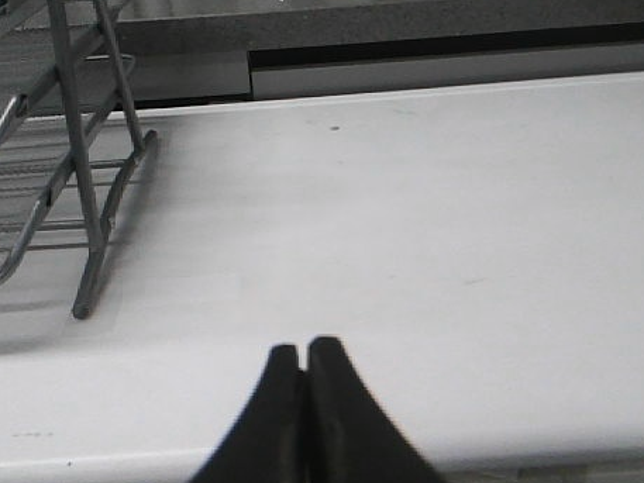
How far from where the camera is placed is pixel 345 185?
0.573 metres

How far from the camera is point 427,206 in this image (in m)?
0.538

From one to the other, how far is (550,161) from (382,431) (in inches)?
21.48

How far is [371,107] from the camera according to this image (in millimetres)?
709

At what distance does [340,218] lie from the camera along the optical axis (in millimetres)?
527

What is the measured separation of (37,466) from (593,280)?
0.336m

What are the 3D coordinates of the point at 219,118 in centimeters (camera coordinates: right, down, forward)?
(-10.5, -12.5, 70.1)

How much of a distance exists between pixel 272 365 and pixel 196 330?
33.0 cm

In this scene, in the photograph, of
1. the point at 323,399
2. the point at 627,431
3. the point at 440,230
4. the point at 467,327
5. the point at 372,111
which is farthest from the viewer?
the point at 372,111

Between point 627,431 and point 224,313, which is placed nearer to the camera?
point 627,431

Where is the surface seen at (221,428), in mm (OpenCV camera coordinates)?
(-51, 95, 356)

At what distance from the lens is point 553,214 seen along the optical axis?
51.6 centimetres

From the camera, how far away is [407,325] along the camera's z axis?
416 mm

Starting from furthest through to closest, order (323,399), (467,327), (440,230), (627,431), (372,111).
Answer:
1. (372,111)
2. (440,230)
3. (467,327)
4. (627,431)
5. (323,399)

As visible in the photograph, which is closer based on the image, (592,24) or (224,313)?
(224,313)

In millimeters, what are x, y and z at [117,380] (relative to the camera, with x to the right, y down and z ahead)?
(-113, 77, 386)

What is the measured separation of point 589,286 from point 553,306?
3.3 centimetres

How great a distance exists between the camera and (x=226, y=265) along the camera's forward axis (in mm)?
480

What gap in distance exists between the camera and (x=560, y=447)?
1.124 feet

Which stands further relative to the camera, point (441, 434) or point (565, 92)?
point (565, 92)

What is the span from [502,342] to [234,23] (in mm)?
451

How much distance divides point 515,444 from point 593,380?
62 mm

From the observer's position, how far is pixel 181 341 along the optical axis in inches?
16.28
